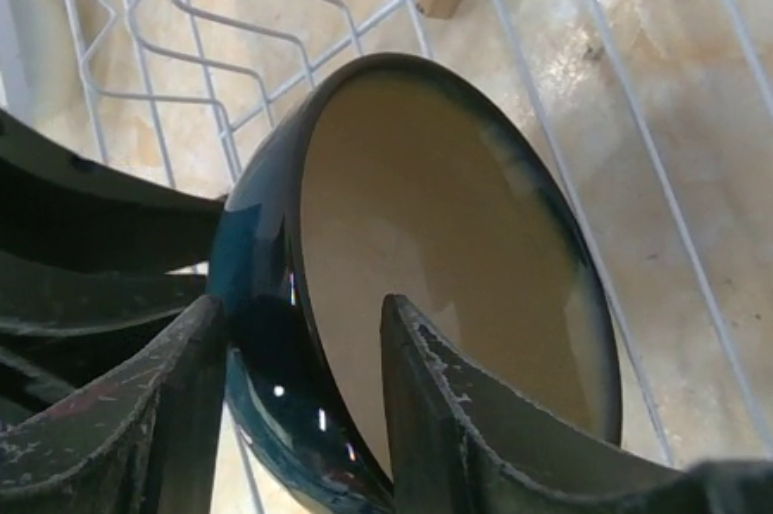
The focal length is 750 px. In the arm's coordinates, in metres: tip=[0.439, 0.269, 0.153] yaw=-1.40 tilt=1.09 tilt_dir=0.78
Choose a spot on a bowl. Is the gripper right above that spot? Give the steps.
Bowl: pixel (395, 197)
Where the gripper would land: (317, 307)
Gap right in the picture ≈ -0.010 m, after correcting for the viewing angle (in raw pixels, the point is right of the landing spot)
Gap up in the picture ≈ 0.021 m
Picture right, in the arm's axes = (cos(yaw), sin(yaw)) = (cos(-1.40), sin(-1.40)) = (0.170, -0.985)
Picture up, in the arm's axes = (-sin(yaw), cos(yaw)) = (0.985, 0.170)
Move = gap right · picture right + gap up · picture up = -0.010 · (0.170, -0.985) + 0.021 · (0.985, 0.170) = (0.019, 0.013) m
New position = tip + move = (0.439, 0.269) + (0.019, 0.013) = (0.458, 0.282) m
Distance to move = √(0.019² + 0.013²) = 0.023 m
Lined up (within 0.02 m)? 0.023 ≥ 0.02, so no
